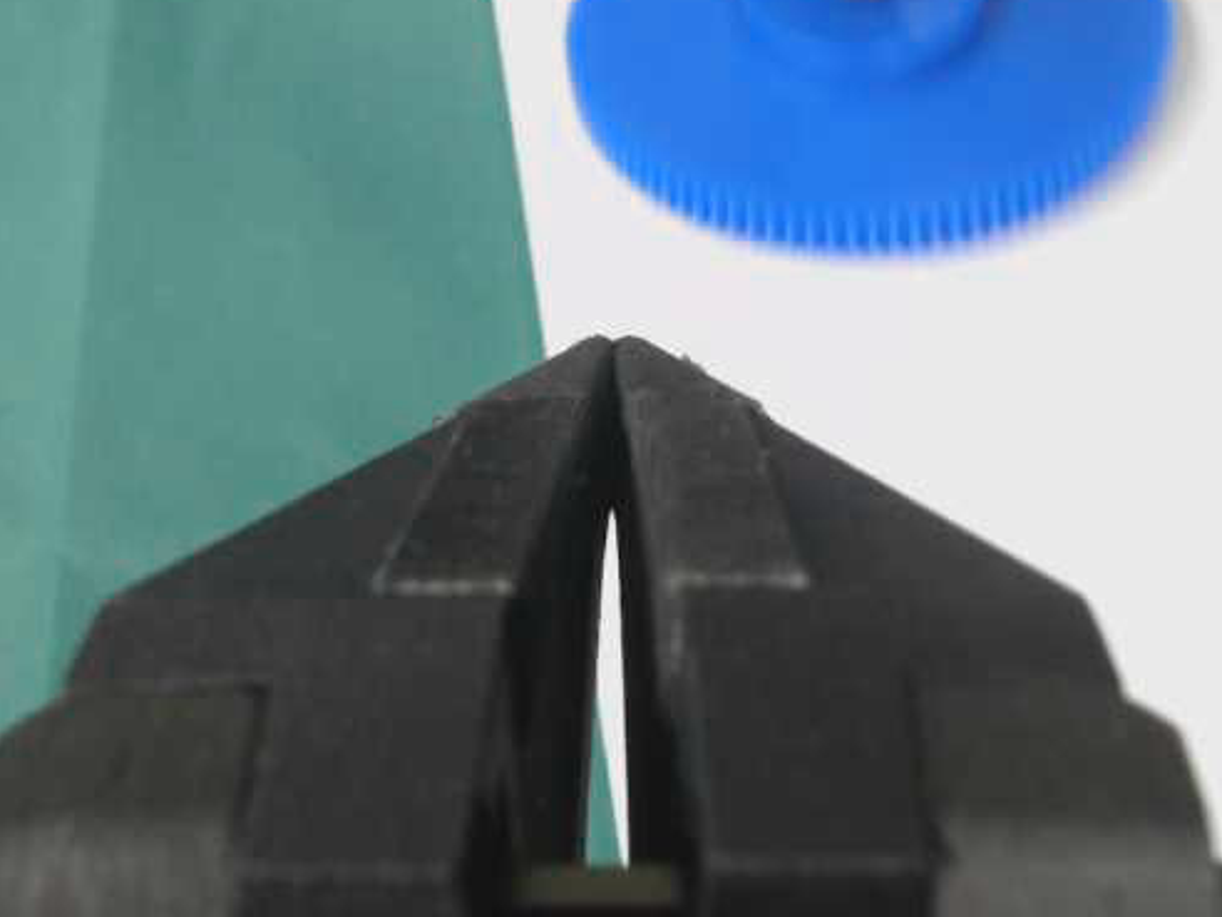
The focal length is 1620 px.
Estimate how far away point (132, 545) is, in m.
0.390
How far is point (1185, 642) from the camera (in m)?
0.314
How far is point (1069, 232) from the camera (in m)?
0.377
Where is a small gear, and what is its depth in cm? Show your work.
Pixel: (798, 110)
Edge pixels: (576, 88), (1168, 20)
Size in pixels = √((1168 − 576)² + (88 − 20)²) = 596 px
Actual size ≈ 14.9 cm
Depth = focal length × actual size / size in pixels = 1620 × 14.9 / 596 = 40.5 cm
